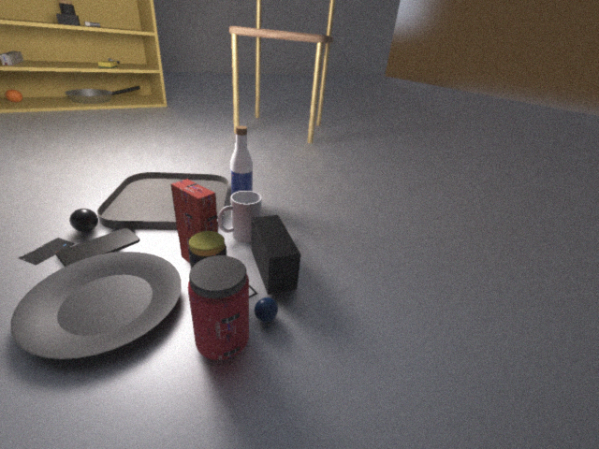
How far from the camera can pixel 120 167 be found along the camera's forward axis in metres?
1.08

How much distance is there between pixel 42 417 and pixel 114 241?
1.264 ft

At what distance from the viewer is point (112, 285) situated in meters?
0.59

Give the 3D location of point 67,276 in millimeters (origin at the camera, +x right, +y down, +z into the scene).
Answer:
(-444, 100, 590)

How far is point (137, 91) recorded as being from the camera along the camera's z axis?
6.788ft

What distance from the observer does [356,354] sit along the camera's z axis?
0.51 meters

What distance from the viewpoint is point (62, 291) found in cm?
56.5

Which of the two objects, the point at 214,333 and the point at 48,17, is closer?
the point at 214,333

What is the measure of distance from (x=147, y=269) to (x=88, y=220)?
223mm

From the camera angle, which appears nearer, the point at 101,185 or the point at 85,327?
the point at 85,327

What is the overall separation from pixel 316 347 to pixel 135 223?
53.9 centimetres

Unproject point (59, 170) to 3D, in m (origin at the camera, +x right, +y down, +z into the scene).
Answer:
(-0.794, -0.178, 1.017)

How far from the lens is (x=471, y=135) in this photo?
6.513 feet

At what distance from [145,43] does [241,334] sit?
7.017 ft

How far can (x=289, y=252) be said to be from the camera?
58.8cm

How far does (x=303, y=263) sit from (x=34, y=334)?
48.9 centimetres

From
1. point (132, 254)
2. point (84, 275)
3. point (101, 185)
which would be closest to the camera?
point (84, 275)

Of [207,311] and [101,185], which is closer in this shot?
[207,311]

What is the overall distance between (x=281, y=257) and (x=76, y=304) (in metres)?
0.37

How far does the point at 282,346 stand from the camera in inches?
20.28

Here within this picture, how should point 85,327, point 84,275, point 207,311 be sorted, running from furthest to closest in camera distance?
point 84,275 > point 85,327 > point 207,311

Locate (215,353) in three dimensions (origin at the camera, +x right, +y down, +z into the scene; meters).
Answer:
(-0.128, 0.196, 0.469)

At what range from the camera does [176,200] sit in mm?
607
